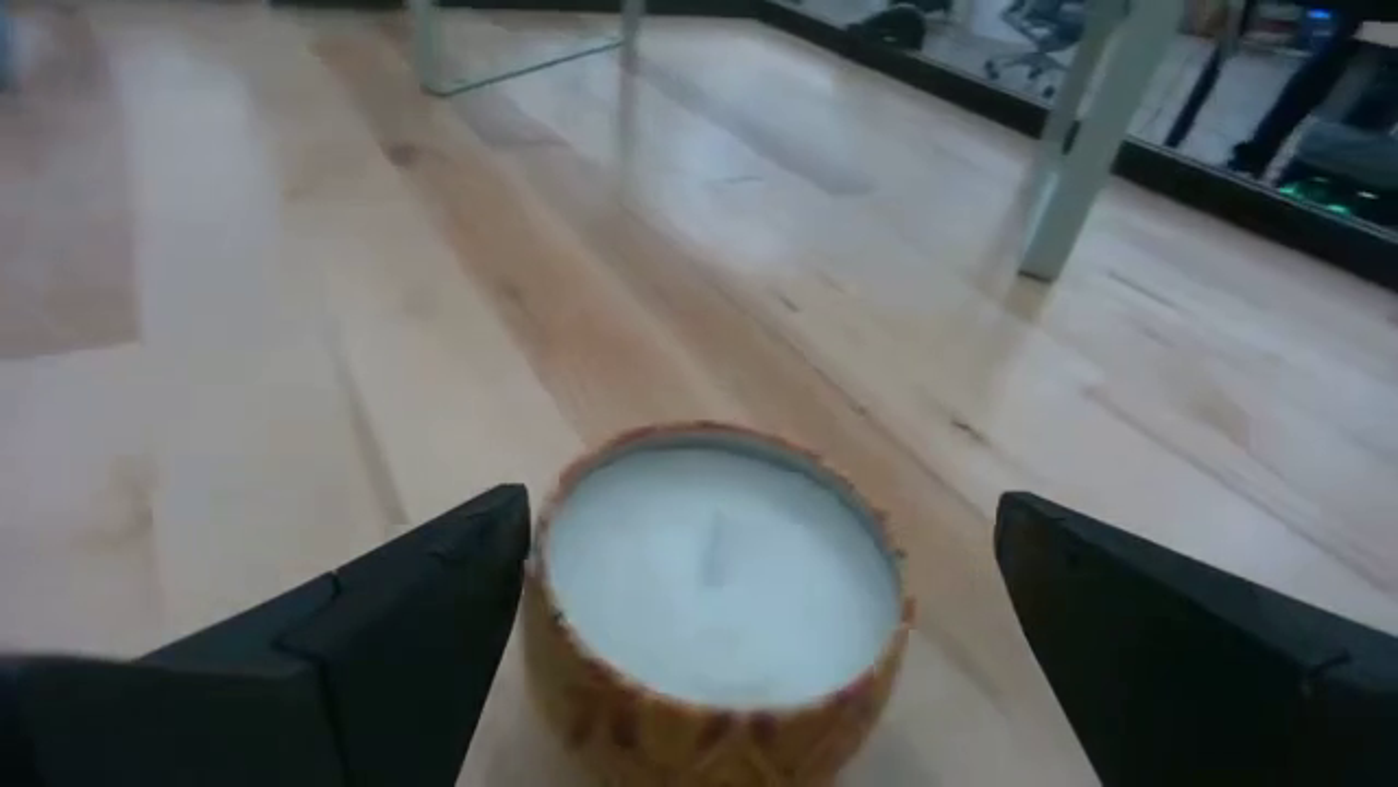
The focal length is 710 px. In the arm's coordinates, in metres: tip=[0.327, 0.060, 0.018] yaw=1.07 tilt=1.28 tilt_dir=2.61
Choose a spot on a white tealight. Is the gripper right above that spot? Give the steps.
White tealight: pixel (726, 582)
Where the gripper would land: (763, 544)
Gap right in the picture ≈ -0.006 m
Gap up in the picture ≈ -0.008 m
Picture right, in the arm's axes = (cos(yaw), sin(yaw)) = (cos(1.07), sin(1.07)) = (0.480, 0.877)
Picture up, in the arm's axes = (-sin(yaw), cos(yaw)) = (-0.877, 0.480)
Move = gap right · picture right + gap up · picture up = -0.006 · (0.480, 0.877) + (-0.008) · (-0.877, 0.480) = (0.004, -0.009) m
Goal = tip + move = (0.327, 0.060) + (0.004, -0.009) = (0.331, 0.051) m
Length of the move = √(0.004² + (-0.009)²) = 0.010 m
Lined up (within 0.02 m)? 0.010 < 0.02, so yes
